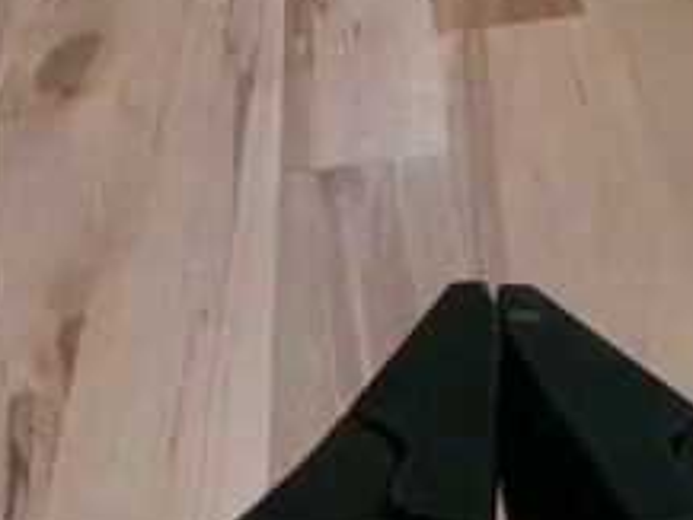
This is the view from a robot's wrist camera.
Compare the depth of the spot at (91, 90) and the spot at (544, 205). Which is farther? Reply in plain English.
Of the spot at (91, 90) and the spot at (544, 205), the one with the larger depth is the spot at (91, 90).
Is the spot at (691, 499) nearer to the camera than the spot at (97, 425), or the other way round? Reply in plain English.
Comparing how far the spot at (97, 425) and the spot at (691, 499) are from the camera, the nearer is the spot at (691, 499).
How far is the spot at (234, 378) from me, looking through this camera? Roughly is fine. Reply in plain English.
The camera sees the spot at (234, 378) at a depth of 23 centimeters.
Distance of the spot at (589, 126) from the lens? Roughly is fine. Reply in plain English.
The distance between the lens and the spot at (589, 126) is 26 centimeters.
What's the z-distance of the spot at (154, 470) from the camera? Roughly is fine. Reply in plain English.
Seen from the camera, the spot at (154, 470) lies at a depth of 22 centimeters.
